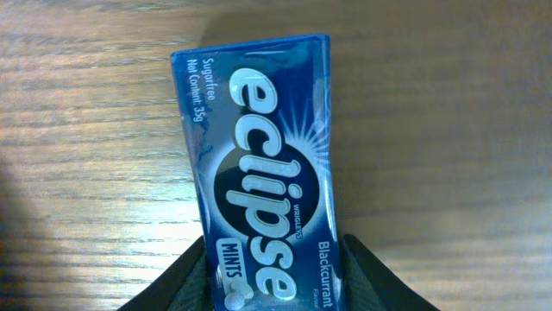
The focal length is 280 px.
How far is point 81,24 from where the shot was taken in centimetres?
8.7

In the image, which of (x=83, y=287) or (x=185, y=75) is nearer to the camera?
(x=185, y=75)

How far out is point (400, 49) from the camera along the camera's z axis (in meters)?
0.084

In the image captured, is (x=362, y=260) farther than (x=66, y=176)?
No

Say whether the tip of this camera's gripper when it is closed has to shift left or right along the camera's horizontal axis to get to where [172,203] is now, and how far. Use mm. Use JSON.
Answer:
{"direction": "left", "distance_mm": 36}

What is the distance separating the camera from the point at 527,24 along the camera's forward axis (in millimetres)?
81

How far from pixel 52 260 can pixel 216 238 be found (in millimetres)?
80

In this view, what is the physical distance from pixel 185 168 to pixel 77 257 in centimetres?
5.8

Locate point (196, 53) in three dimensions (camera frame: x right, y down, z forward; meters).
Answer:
(-0.019, -0.025, 0.068)

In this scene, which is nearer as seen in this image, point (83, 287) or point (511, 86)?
point (511, 86)

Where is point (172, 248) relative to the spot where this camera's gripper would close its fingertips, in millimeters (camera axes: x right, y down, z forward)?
(-37, 0, 8)

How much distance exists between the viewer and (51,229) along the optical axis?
10.4cm

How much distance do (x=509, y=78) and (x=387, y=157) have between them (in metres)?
0.043

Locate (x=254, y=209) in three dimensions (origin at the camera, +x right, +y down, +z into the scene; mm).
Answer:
(-5, 14, 73)

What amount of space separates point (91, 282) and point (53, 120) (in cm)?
6.3

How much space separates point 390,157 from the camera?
9.2 centimetres

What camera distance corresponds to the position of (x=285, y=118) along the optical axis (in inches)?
2.73

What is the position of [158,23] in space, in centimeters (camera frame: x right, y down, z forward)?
(-3.5, -4.0, 8.5)

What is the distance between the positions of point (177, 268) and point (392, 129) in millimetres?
75

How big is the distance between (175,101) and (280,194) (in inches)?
1.86

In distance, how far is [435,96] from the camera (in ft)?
0.284

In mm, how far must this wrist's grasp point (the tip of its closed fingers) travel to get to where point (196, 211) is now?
31

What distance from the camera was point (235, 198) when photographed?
0.073 metres

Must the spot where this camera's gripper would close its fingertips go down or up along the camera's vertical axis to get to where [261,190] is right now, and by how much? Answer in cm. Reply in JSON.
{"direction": "up", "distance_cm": 2.6}

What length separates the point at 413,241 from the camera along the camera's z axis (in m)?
0.098
